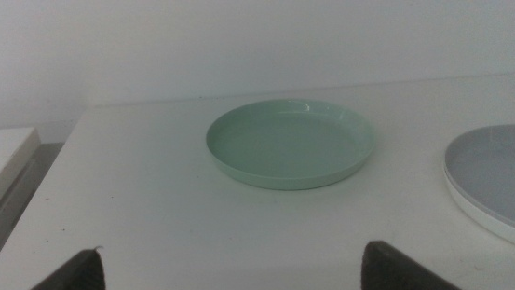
The gap between the jaw tips and the grey bowl near [490, 172] is about thirty-seven centimetres.
The green bowl near [291, 143] is located thirty-eight centimetres from the end effector's fingertips.
